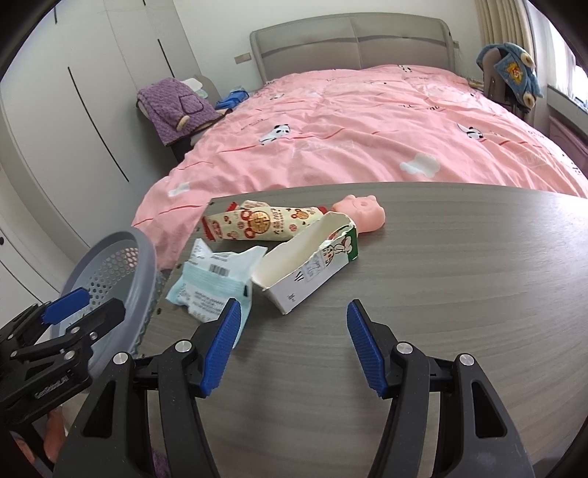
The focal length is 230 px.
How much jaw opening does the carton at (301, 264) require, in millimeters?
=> I'd estimate 42 mm.
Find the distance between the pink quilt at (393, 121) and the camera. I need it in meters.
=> I'd estimate 0.489 m.
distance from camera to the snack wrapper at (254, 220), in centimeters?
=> Its depth is about 20.4 cm.
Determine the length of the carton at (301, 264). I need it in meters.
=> About 0.082 m, I think.
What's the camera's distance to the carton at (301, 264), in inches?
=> Roughly 6.0 in.
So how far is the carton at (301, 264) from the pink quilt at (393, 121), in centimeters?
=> Best guess: 54.2 cm.
